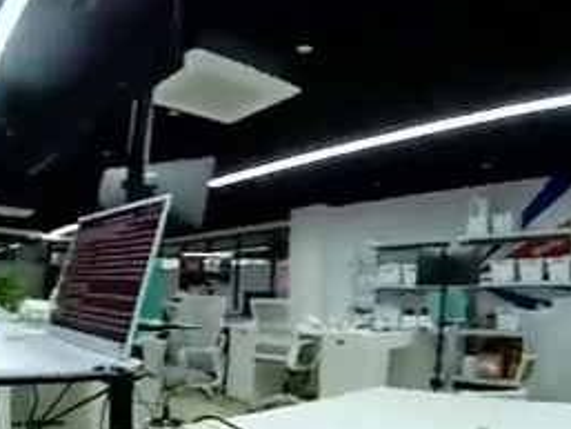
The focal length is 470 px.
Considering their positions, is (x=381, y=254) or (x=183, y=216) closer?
(x=183, y=216)

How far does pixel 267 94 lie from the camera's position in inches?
135.49

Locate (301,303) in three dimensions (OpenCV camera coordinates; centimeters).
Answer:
(18.9, 105.0, 547.2)

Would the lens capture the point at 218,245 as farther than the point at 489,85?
Yes

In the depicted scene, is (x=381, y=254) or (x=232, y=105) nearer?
(x=232, y=105)

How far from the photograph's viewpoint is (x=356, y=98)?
3821 millimetres

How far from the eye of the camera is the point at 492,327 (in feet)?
15.921

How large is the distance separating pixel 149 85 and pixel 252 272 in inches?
198.84

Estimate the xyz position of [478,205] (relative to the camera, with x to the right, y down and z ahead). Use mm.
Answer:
(2302, -140, 5238)

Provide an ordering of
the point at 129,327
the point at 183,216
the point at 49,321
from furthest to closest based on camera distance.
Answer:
the point at 183,216, the point at 49,321, the point at 129,327

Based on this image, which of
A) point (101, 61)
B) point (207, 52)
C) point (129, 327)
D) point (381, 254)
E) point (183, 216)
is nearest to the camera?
point (129, 327)

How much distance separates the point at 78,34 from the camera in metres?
0.764

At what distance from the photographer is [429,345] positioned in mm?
4213

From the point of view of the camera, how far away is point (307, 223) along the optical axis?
5736 millimetres

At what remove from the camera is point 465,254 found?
3.786m

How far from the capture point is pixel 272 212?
5810mm

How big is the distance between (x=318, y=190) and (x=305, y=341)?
2.413 m

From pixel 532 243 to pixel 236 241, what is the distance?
3.553 meters

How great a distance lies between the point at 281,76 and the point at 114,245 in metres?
2.743

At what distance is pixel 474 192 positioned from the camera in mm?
5514

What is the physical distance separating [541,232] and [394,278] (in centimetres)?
183.6

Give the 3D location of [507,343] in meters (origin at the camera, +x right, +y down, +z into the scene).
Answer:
(2.547, 1.400, 4.732)

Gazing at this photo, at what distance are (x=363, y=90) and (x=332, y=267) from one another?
99.29 inches
